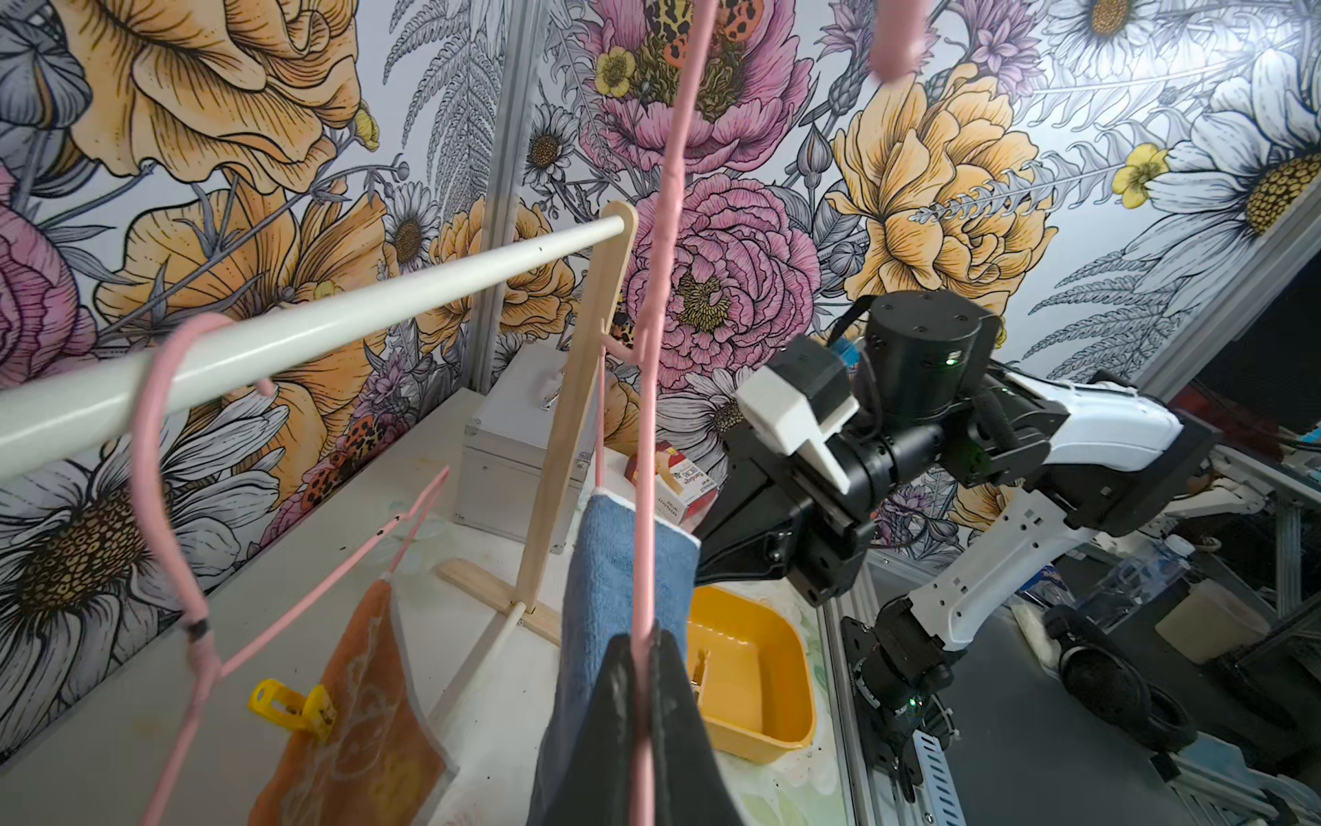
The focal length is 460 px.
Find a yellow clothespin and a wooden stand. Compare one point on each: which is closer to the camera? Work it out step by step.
Yellow clothespin: at (296, 712), depth ≈ 21.9 cm
Wooden stand: at (492, 592), depth ≈ 57.0 cm
Depths: 21.9 < 57.0
Closer to the camera: yellow clothespin
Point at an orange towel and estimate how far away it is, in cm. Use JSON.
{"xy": [364, 778], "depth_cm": 33.7}
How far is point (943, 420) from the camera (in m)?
0.30
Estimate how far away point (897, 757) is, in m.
0.56
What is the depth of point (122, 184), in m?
0.30
